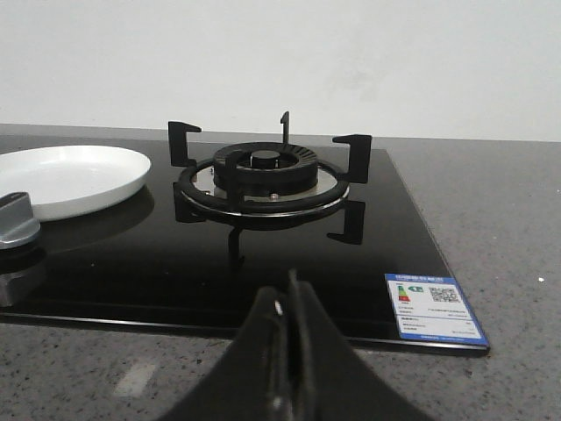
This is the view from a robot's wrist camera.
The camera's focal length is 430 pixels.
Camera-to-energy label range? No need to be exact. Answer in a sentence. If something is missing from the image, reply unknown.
The scene depth at the energy label is 0.26 m.
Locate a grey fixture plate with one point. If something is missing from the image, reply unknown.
unknown
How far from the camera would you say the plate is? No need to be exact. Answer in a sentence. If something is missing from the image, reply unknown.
The plate has a depth from the camera of 0.46 m.
